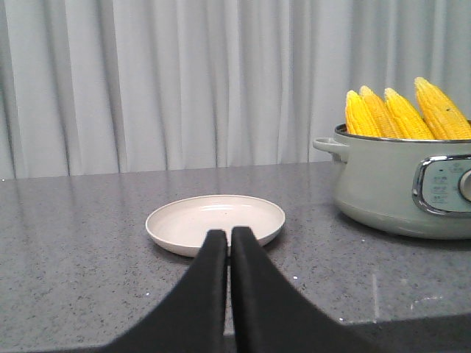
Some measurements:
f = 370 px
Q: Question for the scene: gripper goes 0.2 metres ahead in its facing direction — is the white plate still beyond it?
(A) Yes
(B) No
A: A
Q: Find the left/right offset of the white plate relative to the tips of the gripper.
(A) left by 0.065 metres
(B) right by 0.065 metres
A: A
